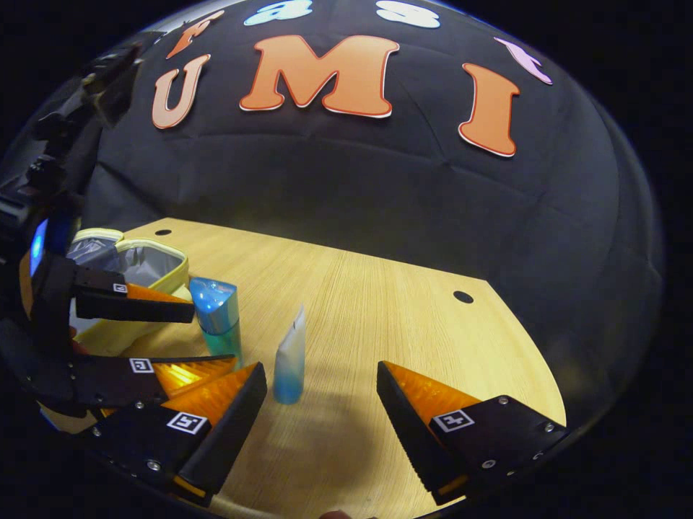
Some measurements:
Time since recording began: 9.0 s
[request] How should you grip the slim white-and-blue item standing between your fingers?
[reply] Gently, from both sides
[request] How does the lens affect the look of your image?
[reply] Strong fisheye distortion, dark corners
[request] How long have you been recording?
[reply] You have been recording for 9.0 seconds.
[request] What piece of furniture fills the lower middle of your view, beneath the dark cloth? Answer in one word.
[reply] Table
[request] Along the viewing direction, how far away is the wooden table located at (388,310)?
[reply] 37.1 cm
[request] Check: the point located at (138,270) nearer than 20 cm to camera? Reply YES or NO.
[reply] NO
